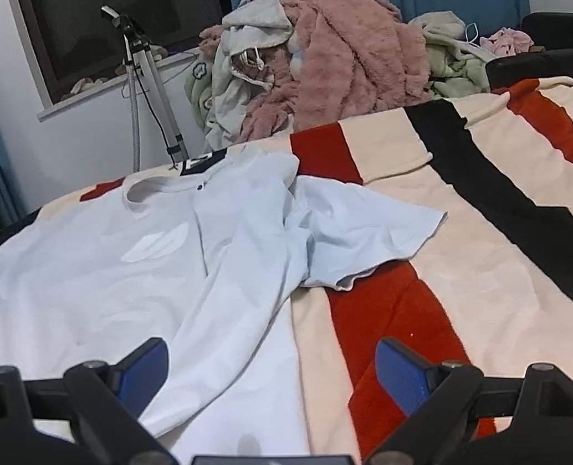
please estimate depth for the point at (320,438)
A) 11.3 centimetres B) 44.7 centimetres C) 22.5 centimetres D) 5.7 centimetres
C
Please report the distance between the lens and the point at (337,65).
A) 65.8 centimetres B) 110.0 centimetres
B
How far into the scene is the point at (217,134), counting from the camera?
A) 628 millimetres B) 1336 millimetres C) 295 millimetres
B
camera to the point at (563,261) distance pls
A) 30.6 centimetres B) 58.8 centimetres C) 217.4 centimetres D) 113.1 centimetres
A
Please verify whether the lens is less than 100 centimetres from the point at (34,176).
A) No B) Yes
A
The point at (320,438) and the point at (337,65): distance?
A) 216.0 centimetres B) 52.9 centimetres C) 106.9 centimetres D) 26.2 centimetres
C
